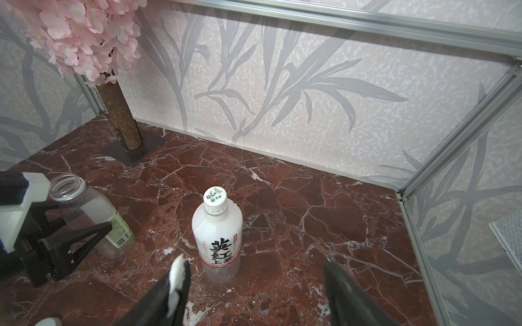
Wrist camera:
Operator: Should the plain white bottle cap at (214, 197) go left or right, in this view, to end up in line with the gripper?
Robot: right
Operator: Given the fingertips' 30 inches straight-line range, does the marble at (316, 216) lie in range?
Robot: yes
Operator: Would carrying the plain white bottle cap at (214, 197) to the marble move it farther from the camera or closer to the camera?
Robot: farther
